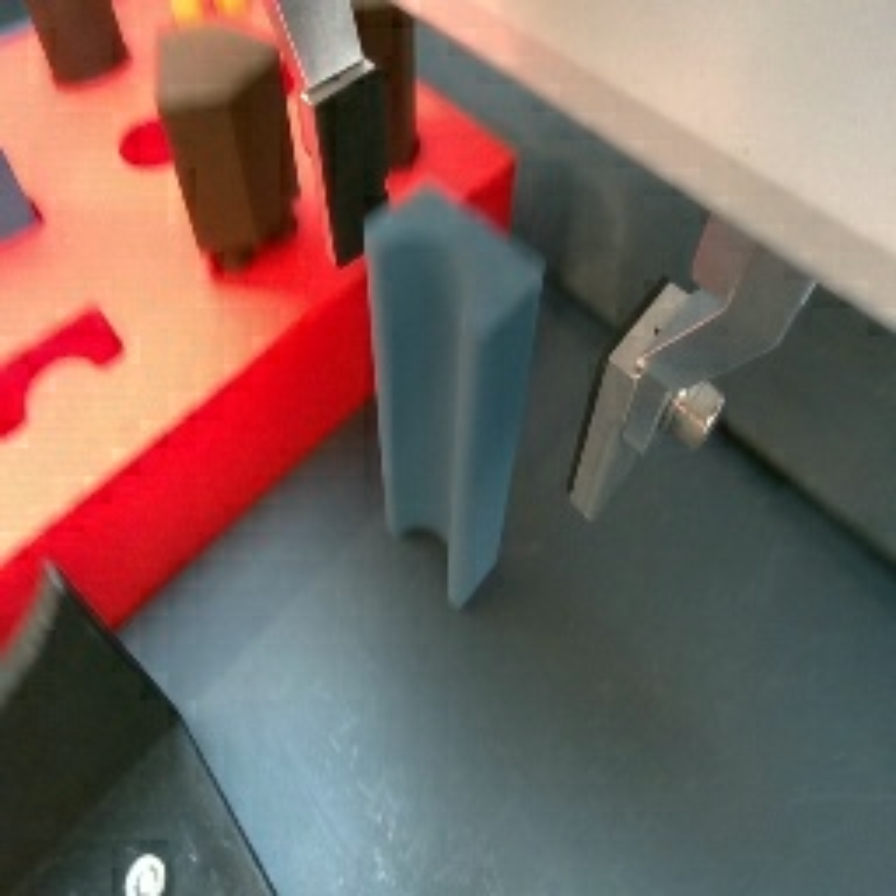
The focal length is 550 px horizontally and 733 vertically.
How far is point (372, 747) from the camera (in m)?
0.171
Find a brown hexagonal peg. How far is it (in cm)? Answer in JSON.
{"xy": [218, 89], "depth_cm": 15.8}
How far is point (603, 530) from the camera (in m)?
0.209
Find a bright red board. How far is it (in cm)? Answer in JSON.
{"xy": [124, 470], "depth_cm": 16.0}
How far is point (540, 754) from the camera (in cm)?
17.1
